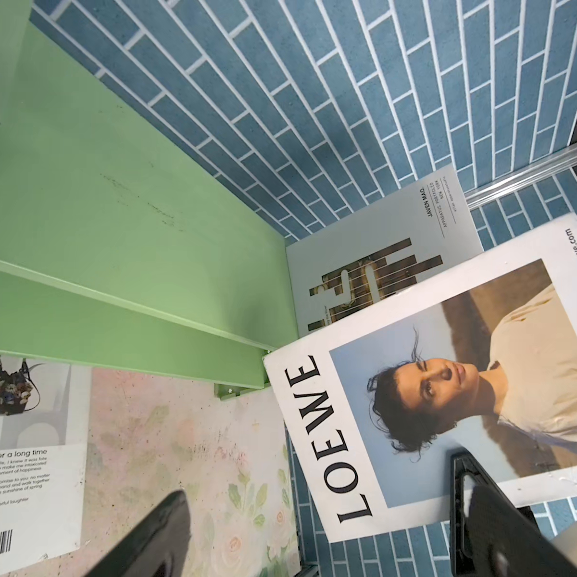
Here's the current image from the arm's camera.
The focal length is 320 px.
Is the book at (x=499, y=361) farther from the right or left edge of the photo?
left
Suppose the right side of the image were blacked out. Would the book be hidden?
yes
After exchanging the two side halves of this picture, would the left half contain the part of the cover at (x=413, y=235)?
yes
